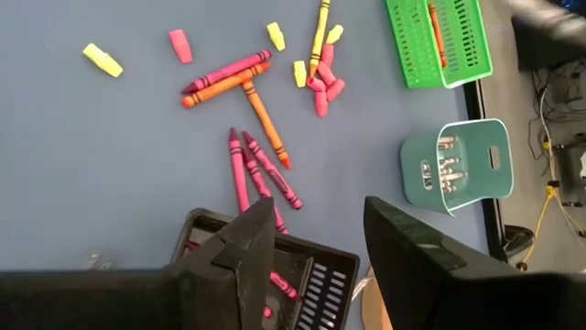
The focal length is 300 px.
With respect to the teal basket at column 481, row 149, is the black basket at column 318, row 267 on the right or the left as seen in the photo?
Left.
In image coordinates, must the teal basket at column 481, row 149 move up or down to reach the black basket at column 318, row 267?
Down.
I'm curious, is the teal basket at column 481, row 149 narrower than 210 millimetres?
Yes.
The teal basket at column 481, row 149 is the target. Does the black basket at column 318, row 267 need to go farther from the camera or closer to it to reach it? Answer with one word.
Farther.
